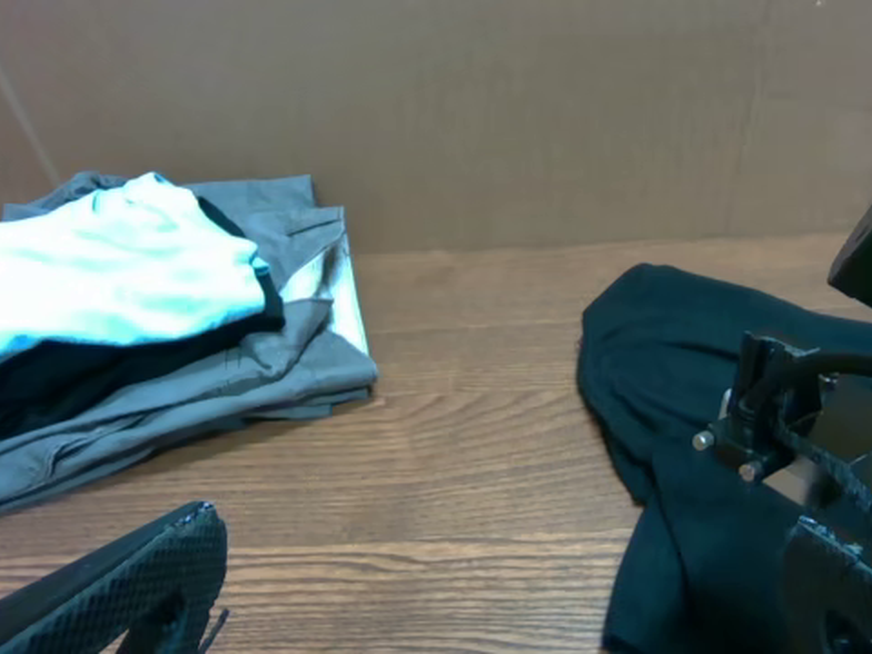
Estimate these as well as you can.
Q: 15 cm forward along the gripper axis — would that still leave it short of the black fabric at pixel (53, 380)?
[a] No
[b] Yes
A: b
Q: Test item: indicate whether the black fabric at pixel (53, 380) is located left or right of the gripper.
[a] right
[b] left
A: b
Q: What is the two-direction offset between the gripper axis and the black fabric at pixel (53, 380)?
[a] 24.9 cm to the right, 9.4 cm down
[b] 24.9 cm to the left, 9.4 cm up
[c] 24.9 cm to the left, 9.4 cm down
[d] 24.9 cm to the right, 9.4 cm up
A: c
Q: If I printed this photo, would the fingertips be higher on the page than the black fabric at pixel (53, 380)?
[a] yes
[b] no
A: b
